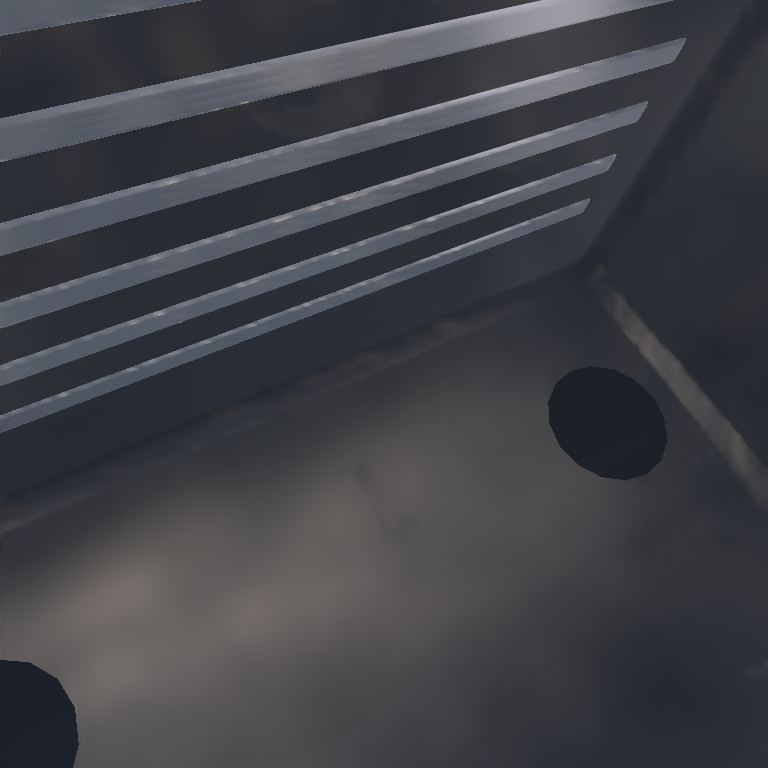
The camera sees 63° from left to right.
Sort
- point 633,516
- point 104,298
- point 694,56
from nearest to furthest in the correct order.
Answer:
point 104,298
point 694,56
point 633,516

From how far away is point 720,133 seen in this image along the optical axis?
125 mm

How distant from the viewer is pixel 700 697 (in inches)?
4.89

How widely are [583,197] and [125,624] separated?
12.7cm

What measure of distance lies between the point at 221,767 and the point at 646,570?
0.092 metres

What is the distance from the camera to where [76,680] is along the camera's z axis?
11.0 cm

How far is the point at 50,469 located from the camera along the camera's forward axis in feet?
0.388

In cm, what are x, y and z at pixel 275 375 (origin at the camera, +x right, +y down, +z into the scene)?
(-2.3, -0.2, 13.3)

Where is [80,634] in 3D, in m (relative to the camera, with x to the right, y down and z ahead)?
(-0.055, 0.046, 0.114)

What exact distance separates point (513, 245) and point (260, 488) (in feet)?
0.250

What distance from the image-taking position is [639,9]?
0.307 feet

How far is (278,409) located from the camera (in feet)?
0.457

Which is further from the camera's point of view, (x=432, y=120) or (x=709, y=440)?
(x=709, y=440)

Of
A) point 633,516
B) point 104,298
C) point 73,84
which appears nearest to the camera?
point 73,84

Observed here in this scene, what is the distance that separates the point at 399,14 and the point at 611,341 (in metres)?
0.111

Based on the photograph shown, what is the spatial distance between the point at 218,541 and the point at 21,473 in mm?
38

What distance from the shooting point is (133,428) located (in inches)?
4.77

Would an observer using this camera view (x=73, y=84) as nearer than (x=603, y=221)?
Yes

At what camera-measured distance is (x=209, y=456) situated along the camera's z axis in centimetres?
13.3

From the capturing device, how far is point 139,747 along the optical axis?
0.107 m

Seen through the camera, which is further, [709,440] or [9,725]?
[709,440]

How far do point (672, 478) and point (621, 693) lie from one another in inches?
1.96

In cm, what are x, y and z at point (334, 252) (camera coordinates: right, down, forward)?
(-0.8, -2.2, 10.5)
